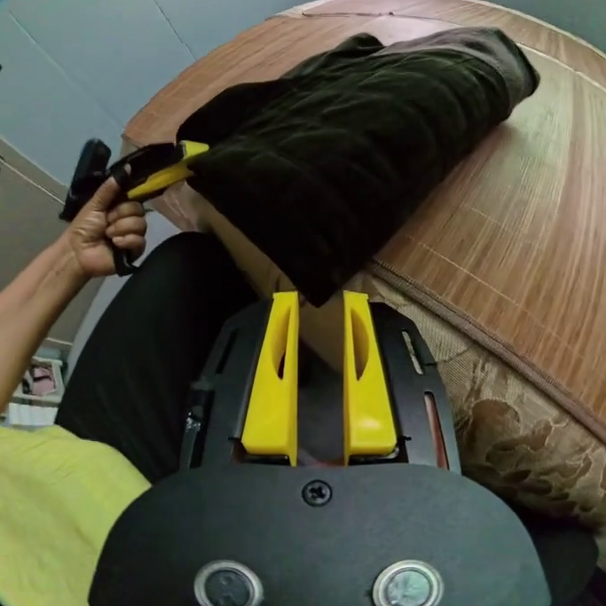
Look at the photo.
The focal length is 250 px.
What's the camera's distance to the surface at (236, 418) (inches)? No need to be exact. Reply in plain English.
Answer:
From the lens, the surface at (236, 418) is about 3 in away.
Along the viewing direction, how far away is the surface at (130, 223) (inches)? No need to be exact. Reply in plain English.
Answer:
From where the picture was taken, the surface at (130, 223) is about 9 in away.
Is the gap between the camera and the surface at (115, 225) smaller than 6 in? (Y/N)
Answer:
N
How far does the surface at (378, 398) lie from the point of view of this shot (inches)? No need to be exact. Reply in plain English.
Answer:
The estimated depth of the surface at (378, 398) from the camera is 3 in.
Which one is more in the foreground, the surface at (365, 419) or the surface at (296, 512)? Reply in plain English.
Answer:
In the depth comparison of the surface at (365, 419) and the surface at (296, 512), the closer one is the surface at (296, 512).
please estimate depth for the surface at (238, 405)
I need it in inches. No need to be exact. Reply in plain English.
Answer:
Looking through the camera, the surface at (238, 405) is about 3 in away.
